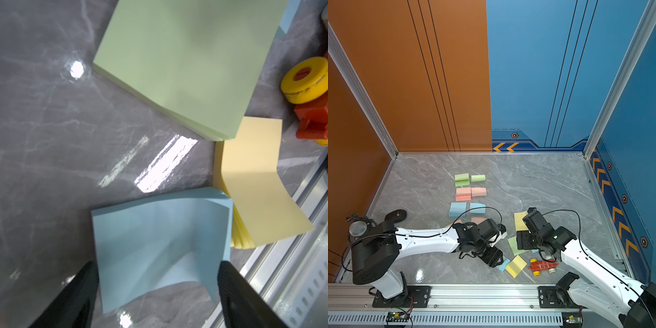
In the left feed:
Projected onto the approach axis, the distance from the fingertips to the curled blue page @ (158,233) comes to 0.016 metres.
